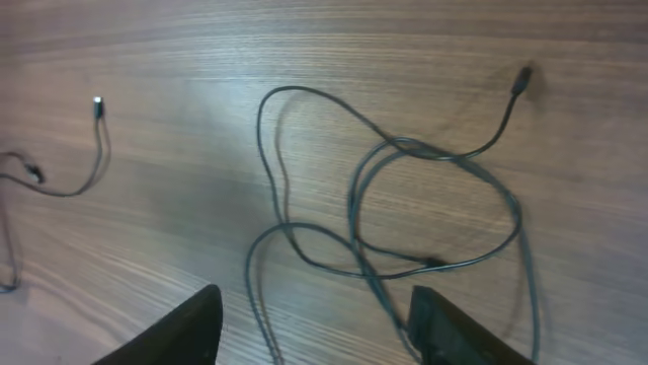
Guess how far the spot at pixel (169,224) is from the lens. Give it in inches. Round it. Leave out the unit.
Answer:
16
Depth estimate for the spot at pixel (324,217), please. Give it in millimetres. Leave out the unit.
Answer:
320
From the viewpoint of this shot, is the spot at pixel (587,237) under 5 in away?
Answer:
Nope.
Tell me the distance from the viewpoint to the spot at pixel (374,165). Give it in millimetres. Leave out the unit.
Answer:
298
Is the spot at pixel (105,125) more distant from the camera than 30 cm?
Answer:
Yep.
